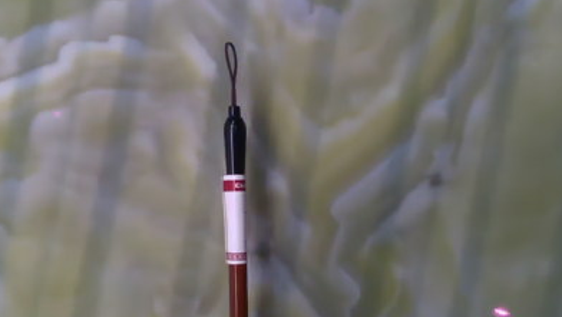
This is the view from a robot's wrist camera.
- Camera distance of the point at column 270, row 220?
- 276 millimetres
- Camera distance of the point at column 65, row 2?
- 270 millimetres
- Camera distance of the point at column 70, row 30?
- 270 millimetres
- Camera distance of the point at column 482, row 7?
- 290 millimetres
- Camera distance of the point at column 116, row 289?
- 268 millimetres
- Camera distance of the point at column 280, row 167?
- 277 millimetres
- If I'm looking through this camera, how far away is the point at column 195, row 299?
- 272 millimetres
